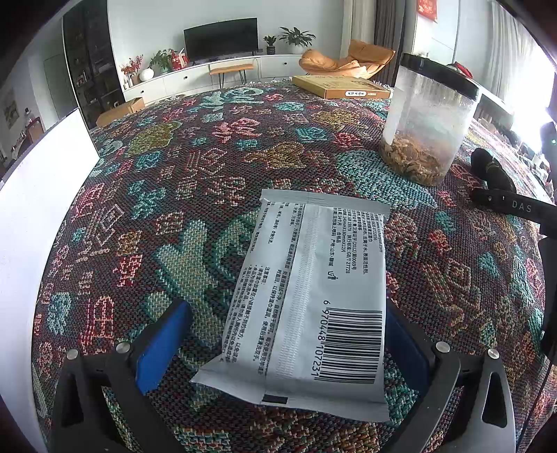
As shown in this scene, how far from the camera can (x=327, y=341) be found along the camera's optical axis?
0.251ft

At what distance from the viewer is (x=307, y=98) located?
12.17 inches

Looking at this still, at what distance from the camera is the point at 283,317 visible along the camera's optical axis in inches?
3.30

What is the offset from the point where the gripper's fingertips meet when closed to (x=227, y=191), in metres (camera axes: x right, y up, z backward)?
(-0.043, 0.073, -0.034)

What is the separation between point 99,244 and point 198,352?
0.131 m

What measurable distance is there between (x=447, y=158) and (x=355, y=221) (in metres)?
0.145

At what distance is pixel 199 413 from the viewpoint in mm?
74

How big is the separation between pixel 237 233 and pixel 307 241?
5.5cm

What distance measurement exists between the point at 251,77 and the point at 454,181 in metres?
2.606

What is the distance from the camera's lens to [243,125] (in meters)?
0.242

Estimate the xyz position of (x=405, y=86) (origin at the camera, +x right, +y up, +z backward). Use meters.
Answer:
(0.108, 0.134, -0.128)

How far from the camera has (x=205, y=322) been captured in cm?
10.4

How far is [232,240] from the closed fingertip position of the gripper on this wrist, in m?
0.047

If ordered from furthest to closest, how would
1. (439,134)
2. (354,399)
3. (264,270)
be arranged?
1. (439,134)
2. (264,270)
3. (354,399)

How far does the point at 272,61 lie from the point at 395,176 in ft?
8.568

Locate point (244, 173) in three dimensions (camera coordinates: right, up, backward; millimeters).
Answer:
(-32, 57, -177)

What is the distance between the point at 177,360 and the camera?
3.56 inches

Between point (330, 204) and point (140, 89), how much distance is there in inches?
118.07

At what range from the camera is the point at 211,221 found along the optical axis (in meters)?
0.147

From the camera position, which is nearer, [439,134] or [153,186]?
[439,134]

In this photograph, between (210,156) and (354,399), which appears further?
(210,156)

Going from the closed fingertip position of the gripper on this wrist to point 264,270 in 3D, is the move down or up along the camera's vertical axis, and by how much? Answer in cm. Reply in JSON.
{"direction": "up", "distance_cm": 2.0}

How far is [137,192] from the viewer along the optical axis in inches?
6.69

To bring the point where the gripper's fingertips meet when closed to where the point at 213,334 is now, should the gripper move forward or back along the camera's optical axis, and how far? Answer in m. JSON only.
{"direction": "back", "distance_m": 0.030}

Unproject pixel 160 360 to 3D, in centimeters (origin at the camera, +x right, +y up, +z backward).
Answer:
(-4.9, -4.8, -6.6)

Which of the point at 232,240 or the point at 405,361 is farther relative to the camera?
the point at 232,240

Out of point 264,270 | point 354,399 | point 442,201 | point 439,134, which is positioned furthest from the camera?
point 442,201
